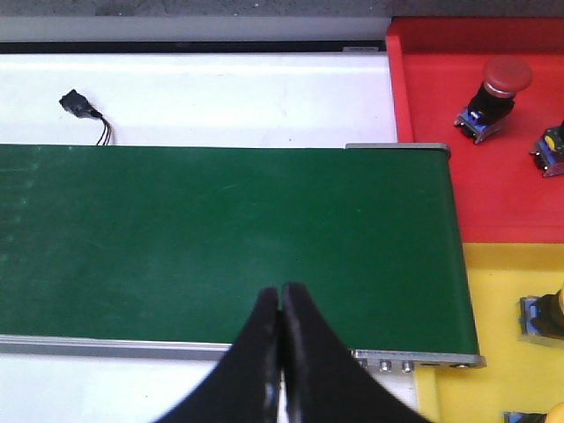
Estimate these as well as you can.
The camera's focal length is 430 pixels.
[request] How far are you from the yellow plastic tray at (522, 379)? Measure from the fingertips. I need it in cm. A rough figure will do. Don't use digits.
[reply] twenty-seven centimetres
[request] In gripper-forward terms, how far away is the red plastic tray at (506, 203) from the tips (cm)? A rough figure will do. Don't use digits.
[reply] twenty-four centimetres
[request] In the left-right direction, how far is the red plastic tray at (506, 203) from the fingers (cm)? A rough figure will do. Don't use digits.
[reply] right: nineteen centimetres
